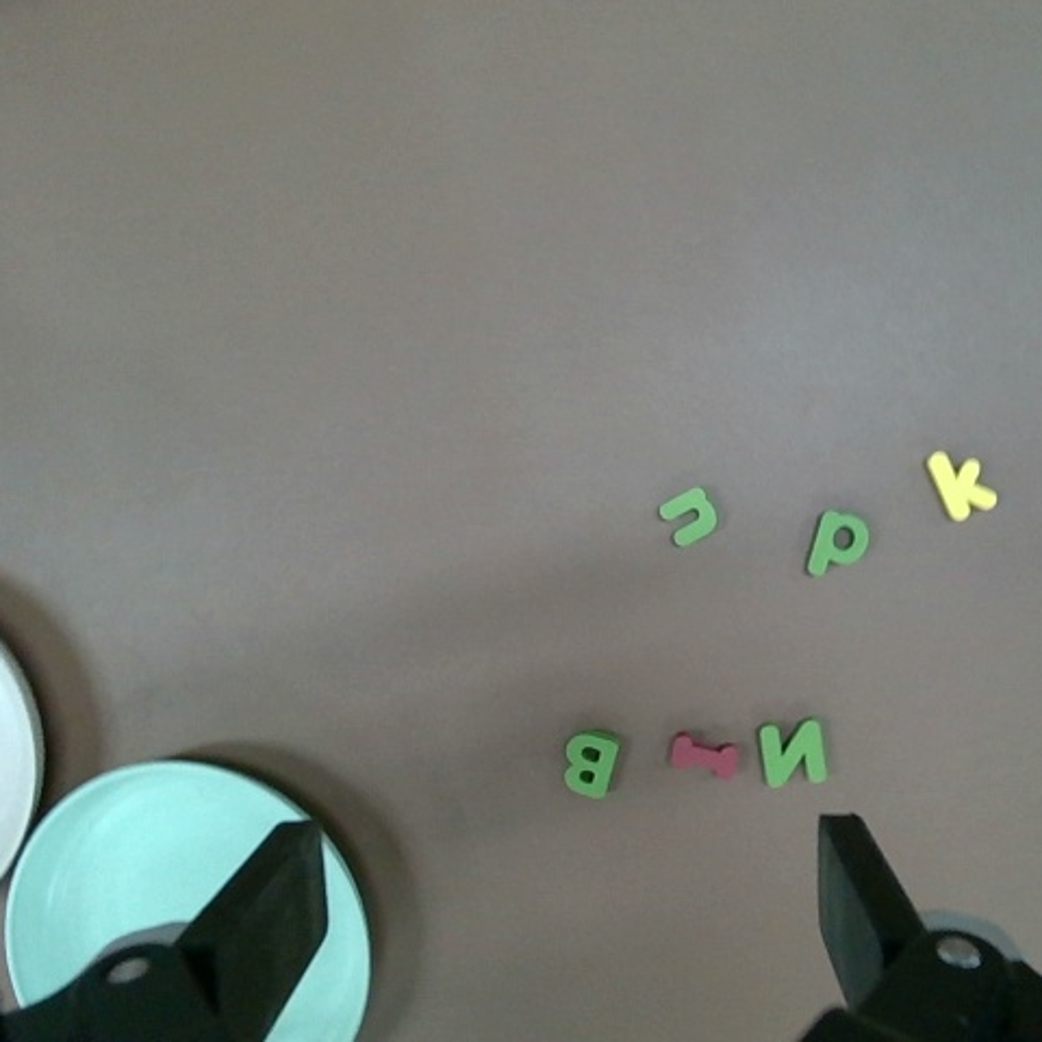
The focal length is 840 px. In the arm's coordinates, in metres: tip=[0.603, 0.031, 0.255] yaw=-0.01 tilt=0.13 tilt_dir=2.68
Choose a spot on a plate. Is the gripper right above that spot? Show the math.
Plate: at (142, 845)
Where the gripper would land: (661, 612)
Error right in the image ≈ -0.281 m
Error up in the image ≈ -0.128 m
Image right, in the arm's axes = (cos(yaw), sin(yaw)) = (cos(-0.01), sin(-0.01)) = (1.000, -0.010)
Image up, in the arm's axes = (-sin(yaw), cos(yaw)) = (0.010, 1.000)
Move = error right × image right + error up × image up = -0.281 × (1.000, -0.010) + (-0.128) × (0.010, 1.000) = (-0.282, -0.125) m
Goal = tip + move = (0.603, 0.031) + (-0.282, -0.125) = (0.321, -0.094) m
Length of the move = √((-0.282)² + (-0.125)²) = 0.308 m
Lined up (within 0.02 m)? 0.308 ≥ 0.02, so no
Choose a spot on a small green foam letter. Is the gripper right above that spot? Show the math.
Small green foam letter: at (828, 552)
Where the gripper would land: (661, 612)
Error right in the image ≈ 0.082 m
Error up in the image ≈ 0.031 m
Image right, in the arm's axes = (cos(yaw), sin(yaw)) = (cos(-0.01), sin(-0.01)) = (1.000, -0.010)
Image up, in the arm's axes = (-sin(yaw), cos(yaw)) = (0.010, 1.000)
Move = error right × image right + error up × image up = 0.082 × (1.000, -0.010) + 0.031 × (0.010, 1.000) = (0.082, 0.030) m
Goal = tip + move = (0.603, 0.031) + (0.082, 0.030) = (0.685, 0.061) m
Length of the move = √(0.082² + 0.030²) = 0.087 m
Lined up (within 0.02 m)? 0.087 ≥ 0.02, so no
